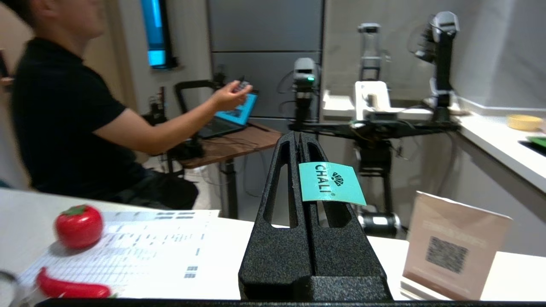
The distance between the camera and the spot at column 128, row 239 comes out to 0.53 m.
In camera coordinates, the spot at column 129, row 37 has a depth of 2.20 m.
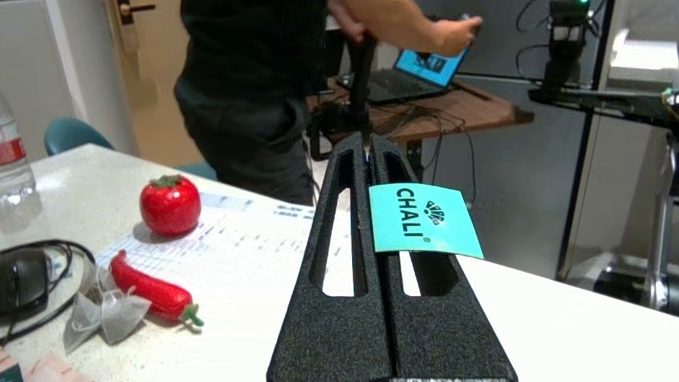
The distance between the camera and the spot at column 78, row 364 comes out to 0.41 m.
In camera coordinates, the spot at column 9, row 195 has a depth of 0.69 m.
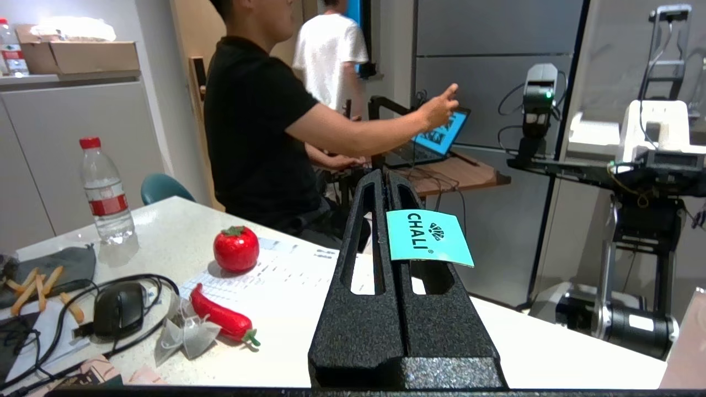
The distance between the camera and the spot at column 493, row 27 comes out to 1.38 m.
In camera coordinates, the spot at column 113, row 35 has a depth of 1.77 m.
